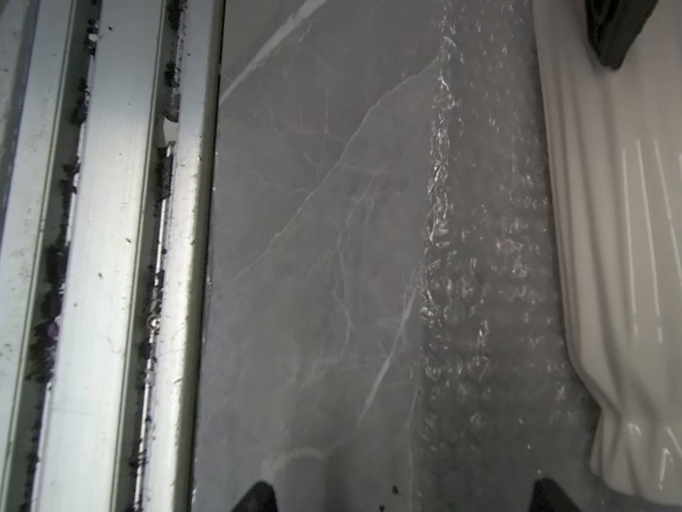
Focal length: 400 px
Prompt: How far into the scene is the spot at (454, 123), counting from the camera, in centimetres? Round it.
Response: I'd say 17 cm.

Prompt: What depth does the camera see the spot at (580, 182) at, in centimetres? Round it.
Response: Estimated at 13 cm.

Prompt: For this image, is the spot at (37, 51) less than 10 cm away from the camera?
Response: no

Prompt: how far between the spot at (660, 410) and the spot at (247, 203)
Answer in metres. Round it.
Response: Roughly 0.16 m in a straight line.

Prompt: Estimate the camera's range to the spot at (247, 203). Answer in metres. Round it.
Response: 0.16 m from the camera.

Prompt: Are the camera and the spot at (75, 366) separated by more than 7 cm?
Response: yes

